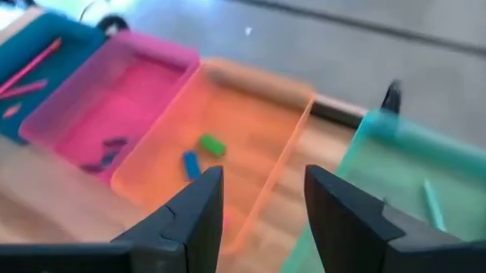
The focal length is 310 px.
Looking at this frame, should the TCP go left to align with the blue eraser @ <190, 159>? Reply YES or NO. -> YES.
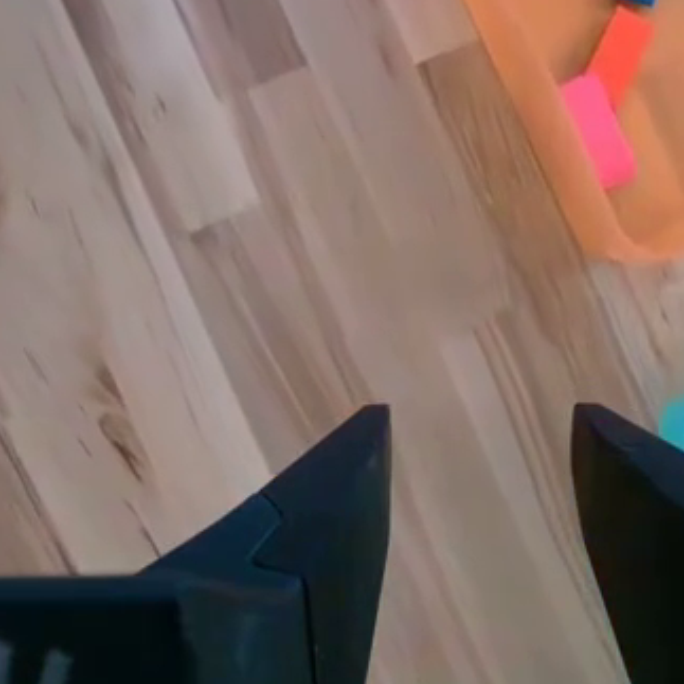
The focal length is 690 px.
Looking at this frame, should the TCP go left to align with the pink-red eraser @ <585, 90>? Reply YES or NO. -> NO.
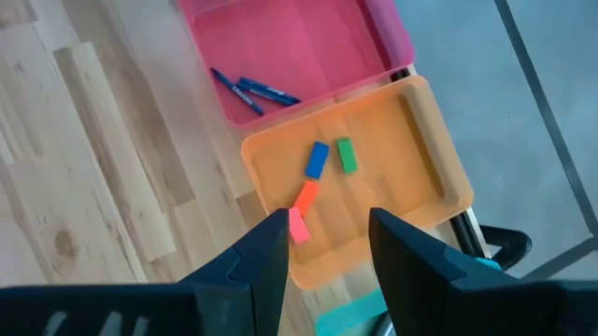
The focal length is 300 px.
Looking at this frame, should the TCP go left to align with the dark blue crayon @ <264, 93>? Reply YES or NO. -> YES.
